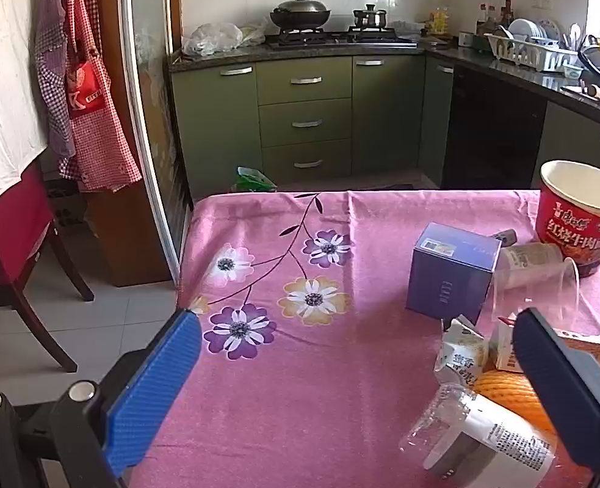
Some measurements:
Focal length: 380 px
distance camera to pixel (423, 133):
6.2 feet
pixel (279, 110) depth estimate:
5.7 feet
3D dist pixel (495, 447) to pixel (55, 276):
6.4 feet
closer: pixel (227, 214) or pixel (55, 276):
Pixel (227, 214)
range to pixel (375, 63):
5.5 feet
